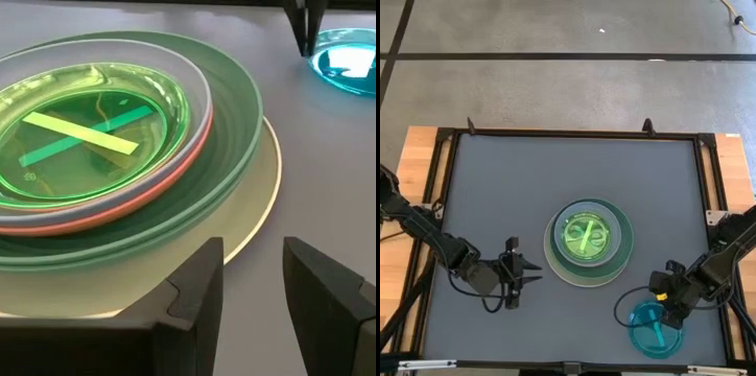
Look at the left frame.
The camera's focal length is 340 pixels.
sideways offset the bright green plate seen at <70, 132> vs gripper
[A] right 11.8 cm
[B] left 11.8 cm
[B] left 11.8 cm
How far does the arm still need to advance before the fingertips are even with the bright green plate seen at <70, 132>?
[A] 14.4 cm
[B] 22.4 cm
[A] 14.4 cm
